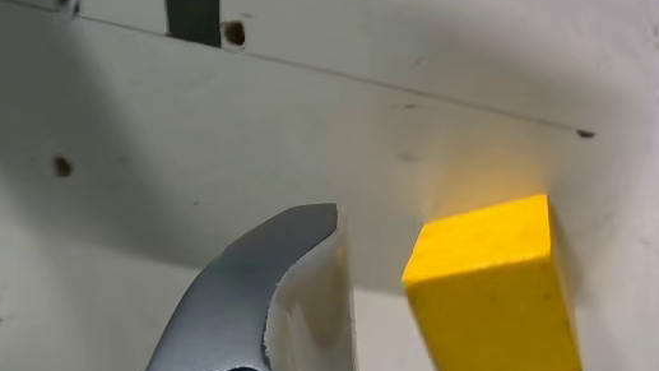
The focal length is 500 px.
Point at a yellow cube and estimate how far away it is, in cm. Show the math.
Position in the image: (481, 276)
Opposite edges: (415, 313), (562, 284)
Size in pixels = sqrt((562 - 415)^2 + (313 - 284)^2) = 150 px
Actual size ≈ 4.0 cm
Depth = focal length * actual size / size in pixels = 500 * 4.0 / 150 = 13.3 cm
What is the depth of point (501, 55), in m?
0.138
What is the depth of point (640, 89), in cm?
13.1
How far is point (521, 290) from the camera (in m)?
0.130
